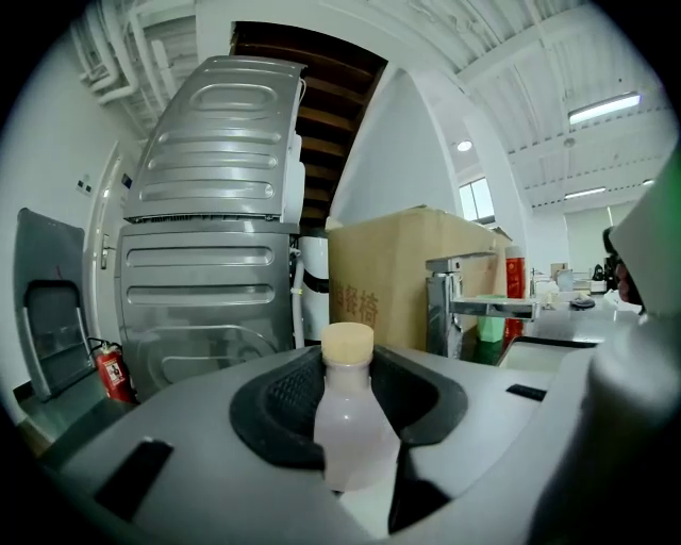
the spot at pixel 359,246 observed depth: 44.0 centimeters
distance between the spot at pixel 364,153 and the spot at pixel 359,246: 149.5 centimeters
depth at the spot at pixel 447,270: 19.7 centimeters
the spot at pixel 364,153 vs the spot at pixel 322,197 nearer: The spot at pixel 364,153
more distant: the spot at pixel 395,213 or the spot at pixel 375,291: The spot at pixel 375,291
